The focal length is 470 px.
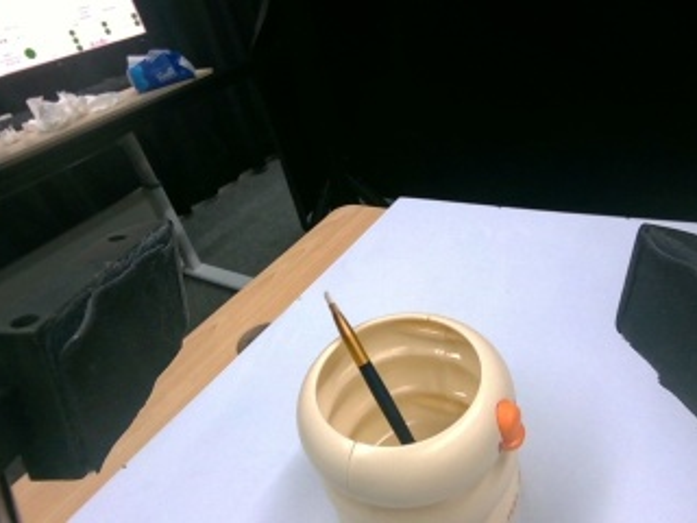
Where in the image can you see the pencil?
[369, 369]

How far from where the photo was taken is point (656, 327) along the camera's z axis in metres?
0.080

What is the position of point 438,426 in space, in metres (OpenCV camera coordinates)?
(0.053, 0.096, 0.275)

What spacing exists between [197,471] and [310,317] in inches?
6.33

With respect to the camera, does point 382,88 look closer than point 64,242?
Yes

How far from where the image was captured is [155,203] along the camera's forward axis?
1733mm

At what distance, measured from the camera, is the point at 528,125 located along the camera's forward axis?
91.6cm

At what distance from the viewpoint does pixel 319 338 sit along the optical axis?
16.18 inches

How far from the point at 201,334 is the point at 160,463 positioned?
0.167 meters

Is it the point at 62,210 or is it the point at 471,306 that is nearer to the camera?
the point at 471,306

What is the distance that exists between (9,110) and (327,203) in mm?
961

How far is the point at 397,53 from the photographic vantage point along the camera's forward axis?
1.058m

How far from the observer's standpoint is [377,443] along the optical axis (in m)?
0.281

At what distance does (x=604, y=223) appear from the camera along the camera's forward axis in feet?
1.473

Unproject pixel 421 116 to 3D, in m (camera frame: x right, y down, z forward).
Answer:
(0.171, -0.338, 1.097)

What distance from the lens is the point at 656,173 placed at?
79.0 centimetres

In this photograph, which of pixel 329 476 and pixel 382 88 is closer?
pixel 329 476

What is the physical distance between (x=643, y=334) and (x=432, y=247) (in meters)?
0.406
